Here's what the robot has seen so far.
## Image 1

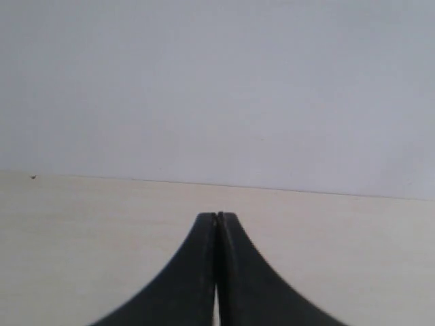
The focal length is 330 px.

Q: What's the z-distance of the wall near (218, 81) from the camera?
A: 51.3 centimeters
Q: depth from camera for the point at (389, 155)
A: 62.2 centimeters
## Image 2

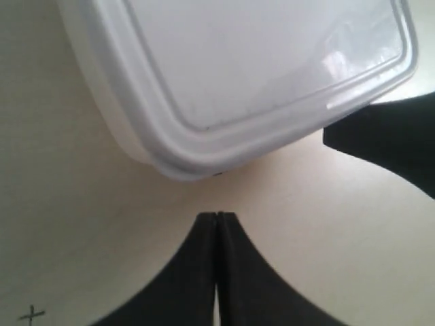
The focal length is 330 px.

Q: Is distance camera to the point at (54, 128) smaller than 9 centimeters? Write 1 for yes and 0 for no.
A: 0
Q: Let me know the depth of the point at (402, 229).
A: 28.1 centimeters
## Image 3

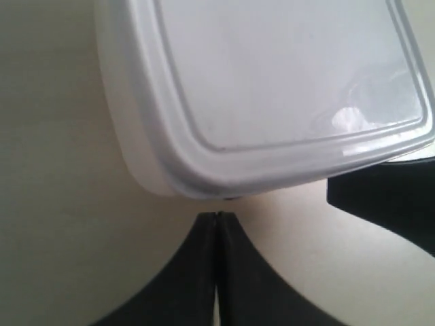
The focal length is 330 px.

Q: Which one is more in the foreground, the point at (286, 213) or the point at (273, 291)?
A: the point at (273, 291)
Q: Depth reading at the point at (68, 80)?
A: 16.4 centimeters
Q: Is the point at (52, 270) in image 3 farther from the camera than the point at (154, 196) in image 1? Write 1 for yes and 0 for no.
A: 0
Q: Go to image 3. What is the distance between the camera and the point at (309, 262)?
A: 20.8 centimeters
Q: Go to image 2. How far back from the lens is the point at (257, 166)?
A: 21.4 centimeters
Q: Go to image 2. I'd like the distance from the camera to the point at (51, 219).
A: 15.3 centimeters
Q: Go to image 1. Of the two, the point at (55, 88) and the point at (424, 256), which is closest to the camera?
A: the point at (55, 88)
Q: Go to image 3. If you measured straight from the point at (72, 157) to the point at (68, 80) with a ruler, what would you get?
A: 3.8 centimeters
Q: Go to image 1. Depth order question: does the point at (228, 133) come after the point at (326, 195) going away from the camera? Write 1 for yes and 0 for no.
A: 0
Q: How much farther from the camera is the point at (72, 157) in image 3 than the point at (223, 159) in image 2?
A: 4.2 centimeters
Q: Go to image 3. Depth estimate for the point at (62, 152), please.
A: 15.4 centimeters
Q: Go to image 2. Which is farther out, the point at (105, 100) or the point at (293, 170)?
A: the point at (293, 170)
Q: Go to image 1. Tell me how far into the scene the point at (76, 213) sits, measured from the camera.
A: 57.9 centimeters
